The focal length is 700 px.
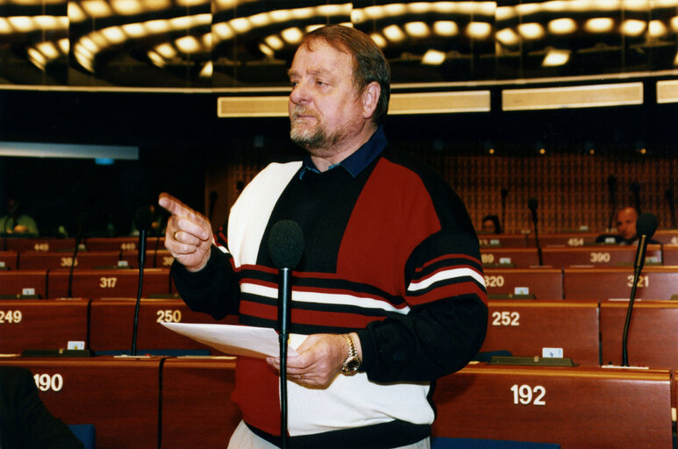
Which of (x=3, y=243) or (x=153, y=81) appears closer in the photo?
(x=3, y=243)

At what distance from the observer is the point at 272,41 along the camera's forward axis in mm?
11250

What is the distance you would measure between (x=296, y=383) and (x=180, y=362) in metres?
1.20

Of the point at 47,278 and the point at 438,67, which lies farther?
the point at 438,67

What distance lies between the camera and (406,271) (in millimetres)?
1516

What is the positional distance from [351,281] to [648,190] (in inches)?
528

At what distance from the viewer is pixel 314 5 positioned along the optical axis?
11.1 m

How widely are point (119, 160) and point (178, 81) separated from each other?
379 cm

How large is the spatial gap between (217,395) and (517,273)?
10.6 ft

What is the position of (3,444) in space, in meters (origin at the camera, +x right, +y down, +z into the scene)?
(-0.87, 0.57, 1.83)

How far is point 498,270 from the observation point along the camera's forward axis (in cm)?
535

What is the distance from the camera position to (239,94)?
11469 millimetres

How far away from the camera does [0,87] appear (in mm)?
11195

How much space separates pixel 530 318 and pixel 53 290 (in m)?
3.90

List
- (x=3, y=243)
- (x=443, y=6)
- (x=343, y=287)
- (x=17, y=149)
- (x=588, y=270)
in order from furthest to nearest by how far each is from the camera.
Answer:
1. (x=17, y=149)
2. (x=443, y=6)
3. (x=3, y=243)
4. (x=588, y=270)
5. (x=343, y=287)

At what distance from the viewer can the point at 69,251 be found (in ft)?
25.8

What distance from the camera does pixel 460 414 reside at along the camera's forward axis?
2.41 metres

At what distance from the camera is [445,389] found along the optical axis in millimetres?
2414

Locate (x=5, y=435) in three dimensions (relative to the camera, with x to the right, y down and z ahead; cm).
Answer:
(-88, 55, 185)

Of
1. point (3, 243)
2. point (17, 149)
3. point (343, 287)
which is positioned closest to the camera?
point (343, 287)

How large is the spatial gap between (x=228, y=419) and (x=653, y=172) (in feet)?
41.9

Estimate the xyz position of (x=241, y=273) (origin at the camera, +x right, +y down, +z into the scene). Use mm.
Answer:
(-233, 117, 1690)

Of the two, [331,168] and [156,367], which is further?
[156,367]
